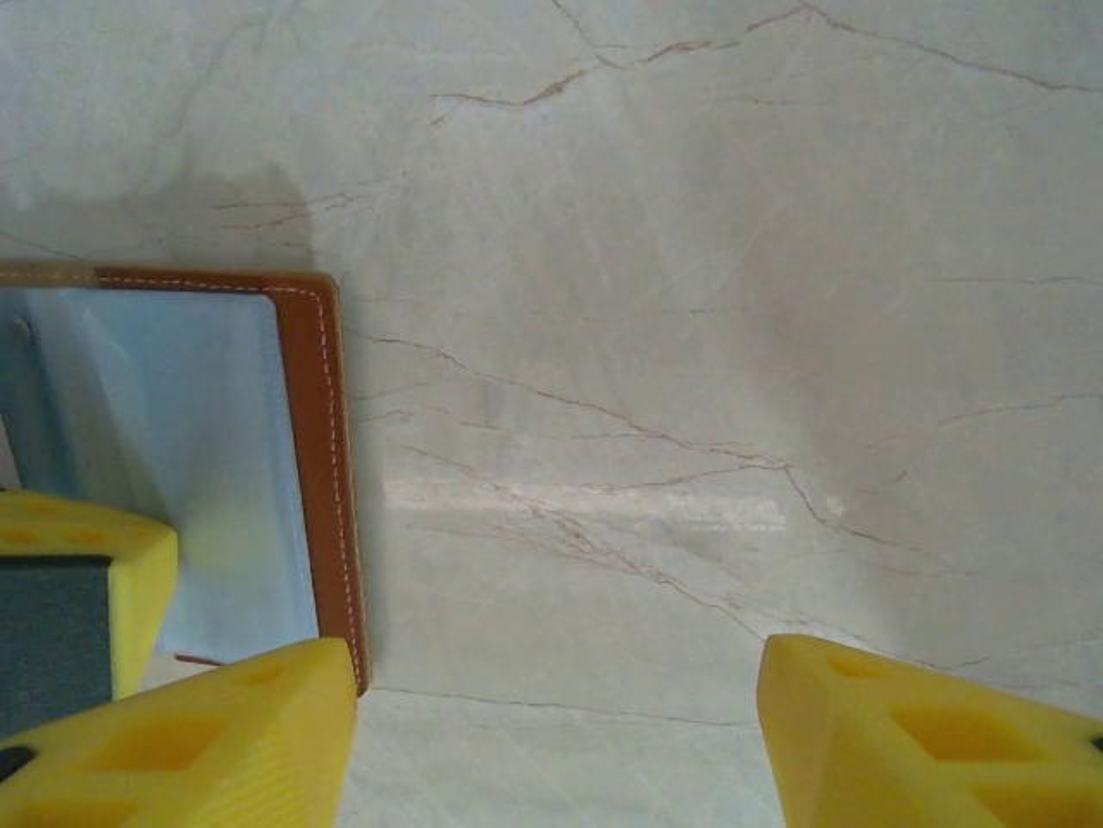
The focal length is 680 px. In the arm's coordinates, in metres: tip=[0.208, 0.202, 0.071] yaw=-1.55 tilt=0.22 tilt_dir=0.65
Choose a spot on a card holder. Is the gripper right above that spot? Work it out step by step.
Card holder: pixel (169, 395)
Spot straight below the gripper: (587, 495)
Offset right in the picture ~ -0.089 m
Offset up in the picture ~ 0.025 m
Picture right, in the arm's axes = (cos(yaw), sin(yaw)) = (cos(-1.55), sin(-1.55)) = (0.021, -1.000)
Picture up, in the arm's axes = (-sin(yaw), cos(yaw)) = (1.000, 0.021)
Move = offset right * picture right + offset up * picture up = -0.089 * (0.021, -1.000) + 0.025 * (1.000, 0.021) = (0.023, 0.090) m
New position = tip + move = (0.208, 0.202) + (0.023, 0.090) = (0.231, 0.292) m
Distance to move = sqrt(0.023**2 + 0.090**2) = 0.093 m
Lined up (within 0.02 m)? 0.093 >= 0.02, so no
